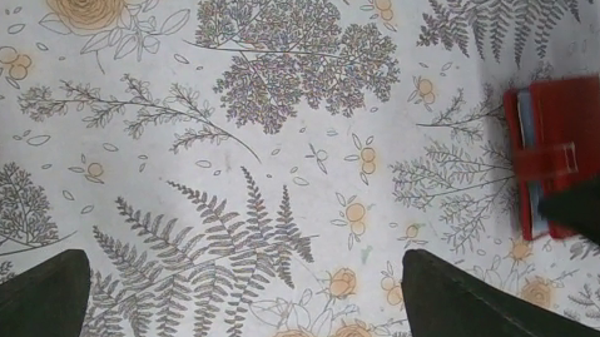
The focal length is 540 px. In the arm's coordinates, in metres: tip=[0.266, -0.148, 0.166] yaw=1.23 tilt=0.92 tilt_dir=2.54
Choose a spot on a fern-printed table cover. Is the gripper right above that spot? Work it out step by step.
Fern-printed table cover: pixel (169, 74)
Going straight down, the gripper lands at: (160, 221)
Offset right in the image: about 0.005 m
Offset up in the image: about 0.080 m
Image right, in the arm's axes = (cos(yaw), sin(yaw)) = (cos(1.23), sin(1.23)) = (0.334, 0.942)
Image up, in the arm's axes = (-sin(yaw), cos(yaw)) = (-0.942, 0.334)
Move = offset right * image right + offset up * image up = 0.005 * (0.334, 0.942) + 0.080 * (-0.942, 0.334) = (-0.074, 0.031) m
New position = tip + move = (0.266, -0.148) + (-0.074, 0.031) = (0.192, -0.117) m
Length of the move = sqrt((-0.074)^2 + 0.031^2) = 0.080 m
Lined up (within 0.02 m)? 0.080 >= 0.02, so no
